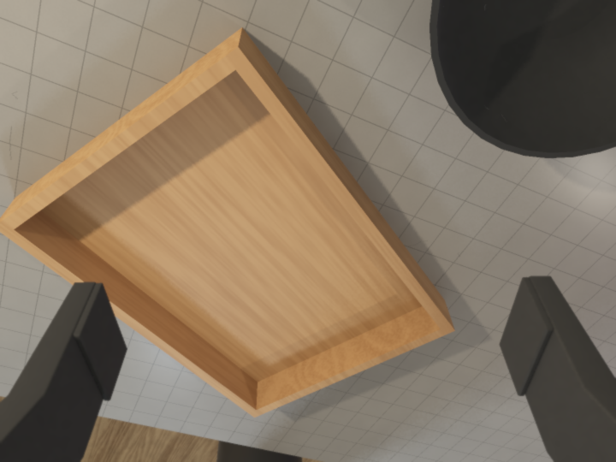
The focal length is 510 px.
The segment joining the spot at (x=216, y=77) and the tray at (x=233, y=237) has a length of 116 millimeters.
The segment joining the spot at (x=494, y=91) and the spot at (x=102, y=58) has a length of 194 millimeters.
The segment joining the spot at (x=559, y=193) and the spot at (x=583, y=135) has a length of 75 millimeters.
The segment joining the spot at (x=73, y=2) and the spot at (x=251, y=93) has a length of 91 millimeters.
Of the spot at (x=216, y=77) and the tray at (x=233, y=237), the one farther from the camera is the tray at (x=233, y=237).
